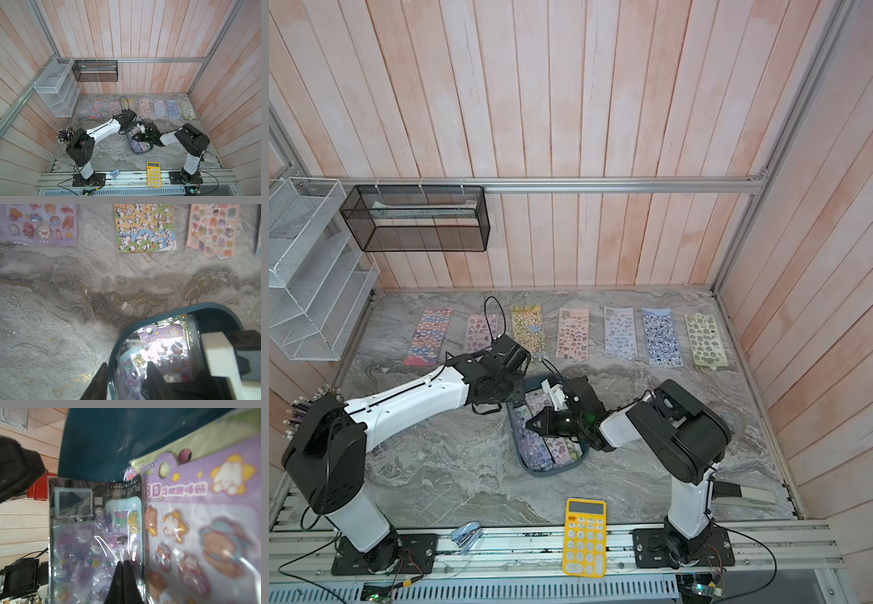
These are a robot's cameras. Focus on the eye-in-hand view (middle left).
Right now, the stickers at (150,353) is 70 millimeters from the gripper tips.
